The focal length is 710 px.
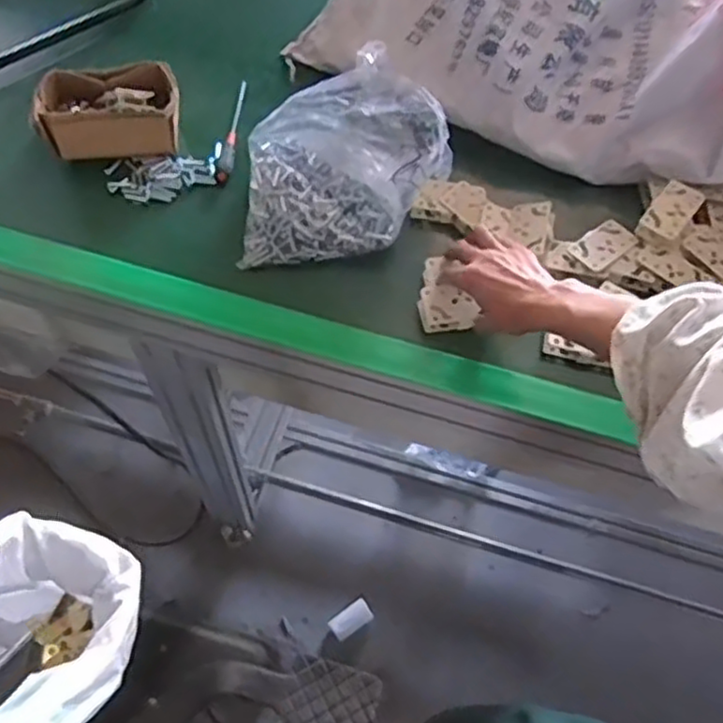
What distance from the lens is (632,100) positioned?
806 millimetres

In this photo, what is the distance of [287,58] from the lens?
941mm

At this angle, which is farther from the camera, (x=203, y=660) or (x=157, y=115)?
(x=203, y=660)

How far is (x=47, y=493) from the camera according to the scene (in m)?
1.397

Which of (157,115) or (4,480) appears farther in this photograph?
(4,480)

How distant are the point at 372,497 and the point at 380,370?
0.809 metres

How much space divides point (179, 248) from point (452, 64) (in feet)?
1.268

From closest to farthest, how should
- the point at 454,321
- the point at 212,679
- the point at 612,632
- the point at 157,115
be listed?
the point at 454,321 < the point at 157,115 < the point at 212,679 < the point at 612,632

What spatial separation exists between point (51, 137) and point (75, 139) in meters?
0.025

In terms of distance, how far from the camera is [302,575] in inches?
56.13

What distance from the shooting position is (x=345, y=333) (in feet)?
2.328

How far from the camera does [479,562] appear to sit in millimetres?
1439

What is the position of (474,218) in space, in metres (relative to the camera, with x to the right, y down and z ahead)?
(0.125, -0.158, 0.783)

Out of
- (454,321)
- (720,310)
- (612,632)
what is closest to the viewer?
(720,310)

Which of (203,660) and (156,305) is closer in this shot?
(156,305)

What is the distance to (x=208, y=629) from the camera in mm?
1275

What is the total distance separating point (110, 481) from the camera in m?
1.454

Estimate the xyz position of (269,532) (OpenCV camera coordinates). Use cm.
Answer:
(-18.8, 34.8, 144.6)

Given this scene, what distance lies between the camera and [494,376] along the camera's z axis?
69.5 cm

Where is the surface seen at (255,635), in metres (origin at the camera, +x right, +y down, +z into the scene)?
(-0.202, 0.519, 1.345)

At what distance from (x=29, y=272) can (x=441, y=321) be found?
428 millimetres

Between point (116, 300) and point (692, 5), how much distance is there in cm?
76.4

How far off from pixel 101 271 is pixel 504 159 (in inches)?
19.22
